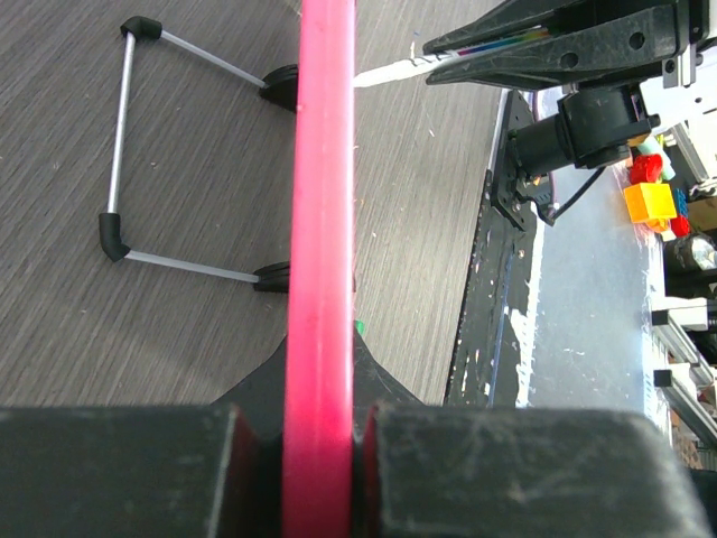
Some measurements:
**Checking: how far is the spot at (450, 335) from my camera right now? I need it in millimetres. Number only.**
457

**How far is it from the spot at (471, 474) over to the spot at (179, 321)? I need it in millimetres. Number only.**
268

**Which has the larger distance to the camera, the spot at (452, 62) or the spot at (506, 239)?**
spot at (506, 239)

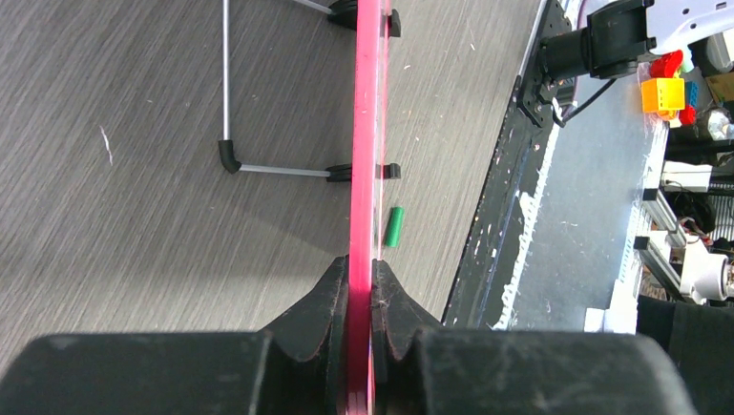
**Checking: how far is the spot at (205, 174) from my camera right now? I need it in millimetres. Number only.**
311

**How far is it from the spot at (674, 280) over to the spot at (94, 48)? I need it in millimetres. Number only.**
1142

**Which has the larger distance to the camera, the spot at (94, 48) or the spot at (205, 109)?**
spot at (205, 109)

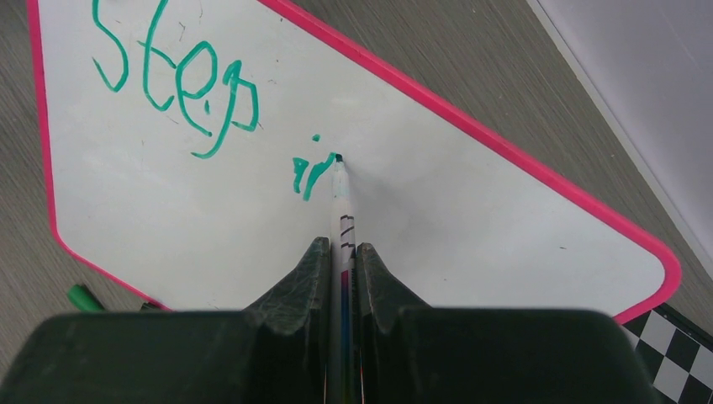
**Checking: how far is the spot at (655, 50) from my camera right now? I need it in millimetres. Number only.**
391

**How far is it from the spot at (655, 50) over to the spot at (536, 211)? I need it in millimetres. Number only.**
366

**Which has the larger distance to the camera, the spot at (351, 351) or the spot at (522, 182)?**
spot at (522, 182)

